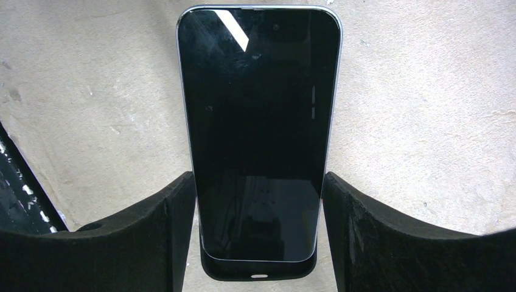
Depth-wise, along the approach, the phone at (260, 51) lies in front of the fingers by 0.8 inches.
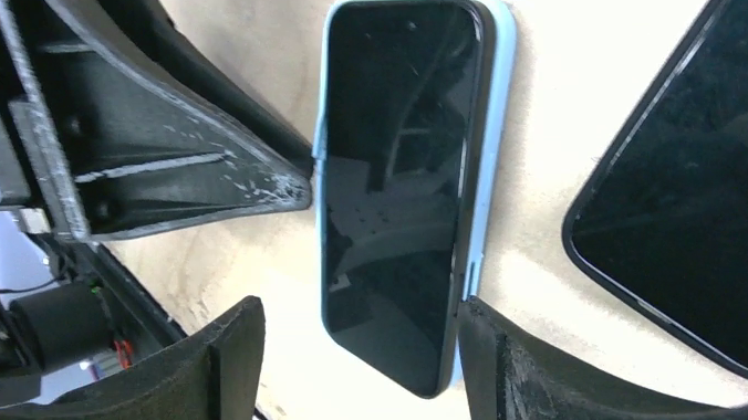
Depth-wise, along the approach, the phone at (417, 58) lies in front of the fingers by 2.6 inches.
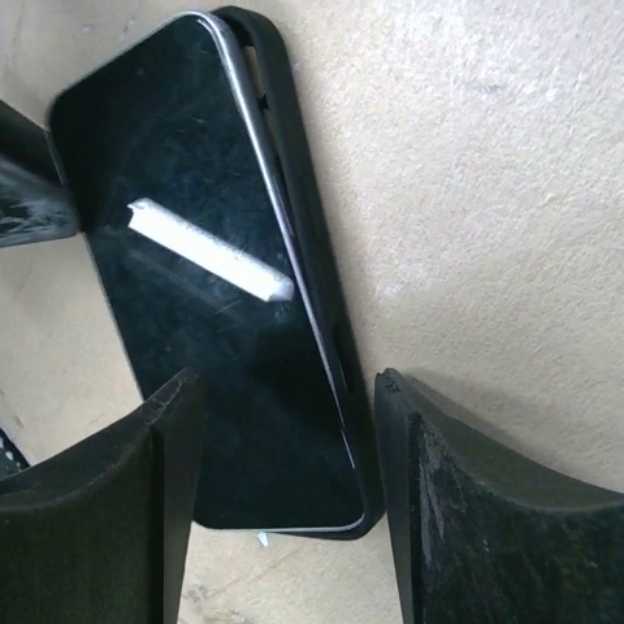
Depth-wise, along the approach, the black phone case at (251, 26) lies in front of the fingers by 2.6 inches.
